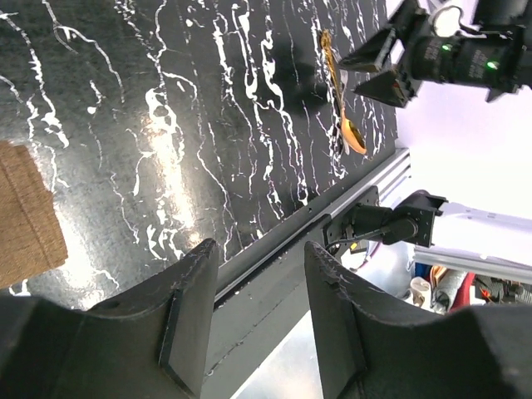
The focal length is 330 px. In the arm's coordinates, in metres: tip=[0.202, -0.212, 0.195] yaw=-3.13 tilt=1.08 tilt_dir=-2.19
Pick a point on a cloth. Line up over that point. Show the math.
Cloth: pixel (32, 241)
Where the gripper would land: (101, 212)
Offset right in the picture ≈ -0.057 m
Offset up in the picture ≈ -0.012 m
Picture right, in the arm's axes = (cos(yaw), sin(yaw)) = (cos(-3.13), sin(-3.13)) = (-1.000, -0.012)
Picture up, in the arm's axes = (-sin(yaw), cos(yaw)) = (0.012, -1.000)
Move = offset right × picture right + offset up × picture up = -0.057 × (-1.000, -0.012) + (-0.012) × (0.012, -1.000) = (0.057, 0.013) m
Target = tip + move = (0.202, -0.212) + (0.057, 0.013) = (0.259, -0.199) m
Length of the move = √(0.057² + 0.013²) = 0.058 m
Lined up before moving (within 0.02 m)? 0.058 ≥ 0.02, so no
